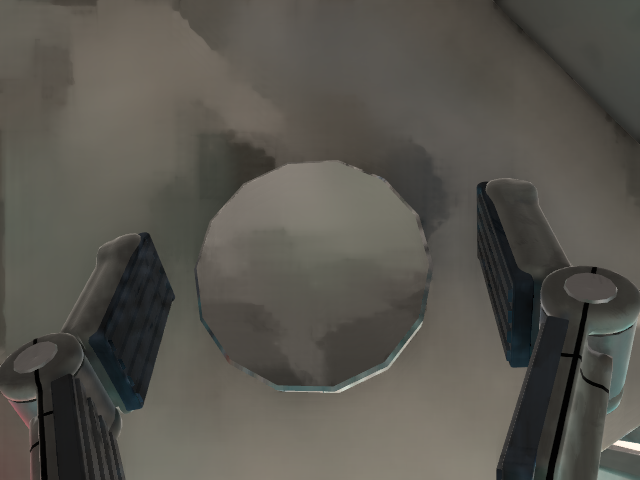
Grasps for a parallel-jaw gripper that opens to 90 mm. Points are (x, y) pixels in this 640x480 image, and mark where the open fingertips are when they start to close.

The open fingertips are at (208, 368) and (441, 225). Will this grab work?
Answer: Yes

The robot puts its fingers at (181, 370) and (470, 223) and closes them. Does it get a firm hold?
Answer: Yes

